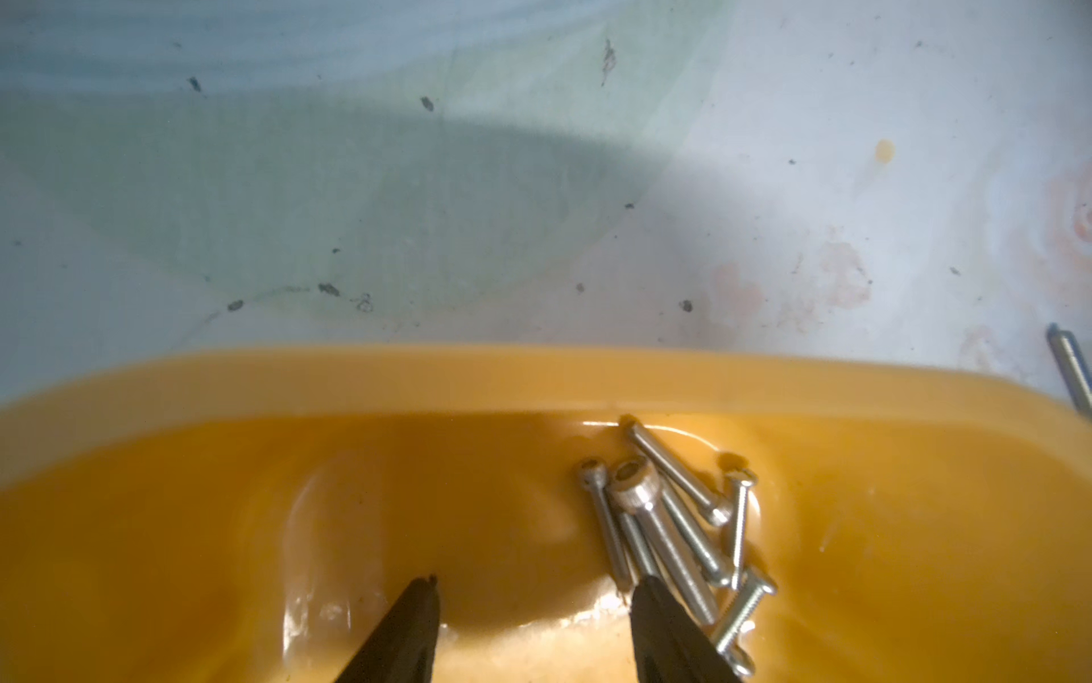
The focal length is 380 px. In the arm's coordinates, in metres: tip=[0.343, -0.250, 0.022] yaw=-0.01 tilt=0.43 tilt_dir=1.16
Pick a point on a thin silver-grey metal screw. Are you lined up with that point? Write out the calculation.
Thin silver-grey metal screw: pixel (714, 508)
Going straight down, the gripper lands at: (531, 571)
Offset right in the picture ≈ 0.048 m
Offset up in the picture ≈ 0.014 m
Picture right, in the arm's axes = (cos(yaw), sin(yaw)) = (cos(-0.01), sin(-0.01)) = (1.000, -0.010)
Picture up, in the arm's axes = (-sin(yaw), cos(yaw)) = (0.010, 1.000)
Move = offset right · picture right + offset up · picture up = 0.048 · (1.000, -0.010) + 0.014 · (0.010, 1.000) = (0.048, 0.014) m
Target = tip + move = (0.343, -0.250) + (0.048, 0.014) = (0.391, -0.236) m
Length of the move = √(0.048² + 0.014²) = 0.050 m
Lined up (within 0.02 m)? 0.050 ≥ 0.02, so no
